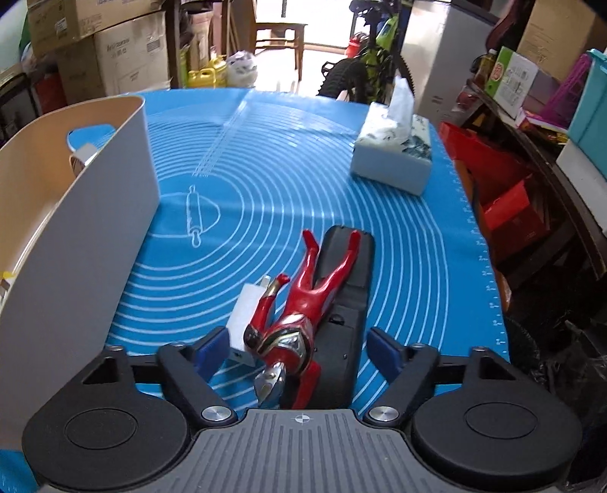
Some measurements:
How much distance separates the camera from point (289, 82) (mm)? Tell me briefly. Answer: Along the camera's viewing axis, point (289, 82) is 1623 millimeters out.
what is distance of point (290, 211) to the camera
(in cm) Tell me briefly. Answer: From where the picture was taken, point (290, 211) is about 27.9 centimeters away.
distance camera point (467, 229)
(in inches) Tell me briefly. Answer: The camera sees point (467, 229) at a depth of 11.6 inches.
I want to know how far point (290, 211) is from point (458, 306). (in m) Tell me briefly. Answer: Measured in 3D, the distance from point (290, 211) to point (458, 306) is 0.186 meters.
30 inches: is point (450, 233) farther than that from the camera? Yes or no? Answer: no
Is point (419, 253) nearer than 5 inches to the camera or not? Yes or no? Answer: no
